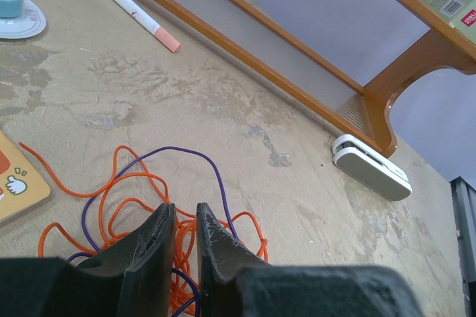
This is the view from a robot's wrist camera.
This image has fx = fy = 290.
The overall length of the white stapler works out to 0.108 meters.
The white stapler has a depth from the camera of 0.325 meters.
